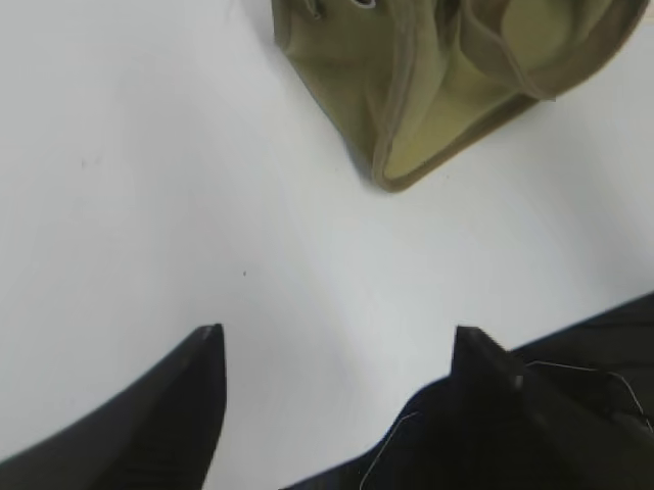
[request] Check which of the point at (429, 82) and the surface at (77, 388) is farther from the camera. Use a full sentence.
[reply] In this photo, of the point at (429, 82) and the surface at (77, 388), the more distant one is the surface at (77, 388).
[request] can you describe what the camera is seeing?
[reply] a mostly bare white surface fills the view, with a few tiny dark specks on it. at the top there's a folded olive-green fabric item with thick edges, and it's partly cut off. two dark gripper fingers poke in from the bottom, along with something black with thin pale lines at the lower right.
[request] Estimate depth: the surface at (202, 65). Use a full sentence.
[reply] Seen from the camera, the surface at (202, 65) lies at a depth of 37.4 centimeters.
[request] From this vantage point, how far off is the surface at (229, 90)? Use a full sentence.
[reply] The estimated depth of the surface at (229, 90) from the camera is 36.9 centimeters.
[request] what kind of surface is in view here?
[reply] it's a plain, smooth white surface, like a tabletop.
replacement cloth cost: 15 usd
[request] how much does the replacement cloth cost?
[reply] 15 usd
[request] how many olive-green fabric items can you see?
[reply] there's just one, at the top of the photo.
